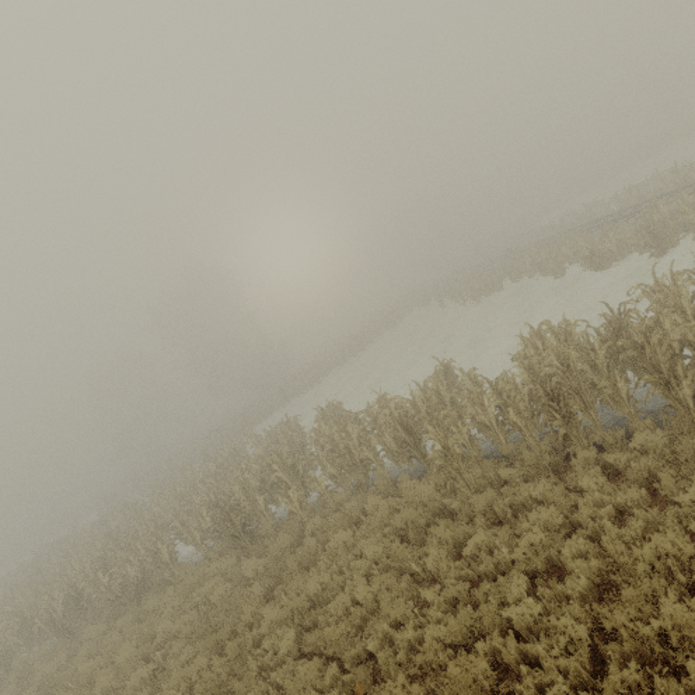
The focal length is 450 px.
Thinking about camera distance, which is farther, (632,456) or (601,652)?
(632,456)

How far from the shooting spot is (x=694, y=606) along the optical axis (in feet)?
14.4

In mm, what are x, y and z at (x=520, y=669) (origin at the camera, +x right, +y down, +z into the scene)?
(2066, 3857, 5124)

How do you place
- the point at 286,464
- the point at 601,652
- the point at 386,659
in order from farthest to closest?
the point at 286,464
the point at 386,659
the point at 601,652

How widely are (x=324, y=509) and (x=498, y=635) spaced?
7.20 m

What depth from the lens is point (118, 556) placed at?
54.9ft

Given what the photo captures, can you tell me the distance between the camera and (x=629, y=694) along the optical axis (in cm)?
399

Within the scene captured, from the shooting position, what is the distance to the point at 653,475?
22.6ft

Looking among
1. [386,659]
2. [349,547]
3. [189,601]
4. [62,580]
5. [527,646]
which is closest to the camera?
[527,646]

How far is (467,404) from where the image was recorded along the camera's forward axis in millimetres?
10420

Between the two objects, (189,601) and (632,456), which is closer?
(632,456)

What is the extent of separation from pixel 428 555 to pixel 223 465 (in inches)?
557

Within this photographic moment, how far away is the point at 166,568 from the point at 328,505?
6.28m

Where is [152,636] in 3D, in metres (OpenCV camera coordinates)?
(-5.29, 7.85, 11.57)

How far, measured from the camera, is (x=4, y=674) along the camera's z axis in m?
15.6

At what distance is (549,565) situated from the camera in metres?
6.50

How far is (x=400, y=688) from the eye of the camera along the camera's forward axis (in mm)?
5194

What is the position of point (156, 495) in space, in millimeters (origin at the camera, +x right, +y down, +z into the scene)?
(-12427, 9662, 28392)

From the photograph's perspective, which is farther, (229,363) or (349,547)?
(229,363)

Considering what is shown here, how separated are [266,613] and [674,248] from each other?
18.7m
